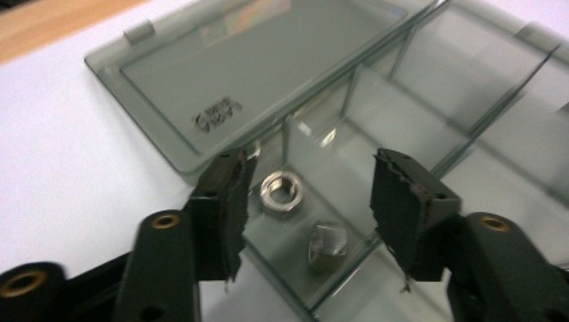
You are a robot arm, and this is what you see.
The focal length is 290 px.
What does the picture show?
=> A black gripper is positioned over a clear, divided plastic box with two metal nuts in one compartment.
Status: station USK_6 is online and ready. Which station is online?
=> Station USK_6
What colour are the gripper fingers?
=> The gripper fingers are black.
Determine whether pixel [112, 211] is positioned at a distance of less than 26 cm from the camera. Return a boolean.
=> true
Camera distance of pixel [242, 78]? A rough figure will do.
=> 19 cm
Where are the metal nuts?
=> They are in a compartment of the plastic box.
